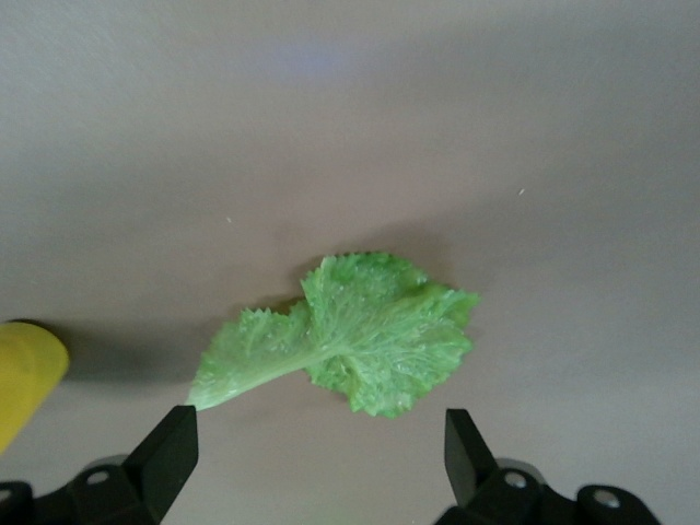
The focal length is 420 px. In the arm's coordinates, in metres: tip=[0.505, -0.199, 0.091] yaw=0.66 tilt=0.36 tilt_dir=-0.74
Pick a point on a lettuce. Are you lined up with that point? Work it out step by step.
Lettuce: at (375, 333)
Where the gripper would land: (321, 313)
Offset right in the picture ≈ 0.029 m
Offset up in the picture ≈ -0.016 m
Picture right, in the arm's axes = (cos(yaw), sin(yaw)) = (cos(0.66), sin(0.66)) = (0.790, 0.613)
Picture up, in the arm's axes = (-sin(yaw), cos(yaw)) = (-0.613, 0.790)
Move = offset right × picture right + offset up × picture up = 0.029 × (0.790, 0.613) + (-0.016) × (-0.613, 0.790) = (0.033, 0.005) m
Goal = tip + move = (0.505, -0.199) + (0.033, 0.005) = (0.538, -0.194) m
Distance to move = √(0.033² + 0.005²) = 0.033 m
Lined up (within 0.02 m)? 0.033 ≥ 0.02, so no
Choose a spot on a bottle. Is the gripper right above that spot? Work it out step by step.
Bottle: at (33, 354)
Where the gripper would land: (321, 313)
Offset right in the picture ≈ -0.160 m
Offset up in the picture ≈ -0.019 m
Picture right, in the arm's axes = (cos(yaw), sin(yaw)) = (cos(0.66), sin(0.66)) = (0.790, 0.613)
Picture up, in the arm's axes = (-sin(yaw), cos(yaw)) = (-0.613, 0.790)
Move = offset right × picture right + offset up × picture up = -0.160 × (0.790, 0.613) + (-0.019) × (-0.613, 0.790) = (-0.115, -0.113) m
Goal = tip + move = (0.505, -0.199) + (-0.115, -0.113) = (0.390, -0.312) m
Distance to move = √((-0.115)² + (-0.113)²) = 0.161 m
Lined up (within 0.02 m)? 0.161 ≥ 0.02, so no
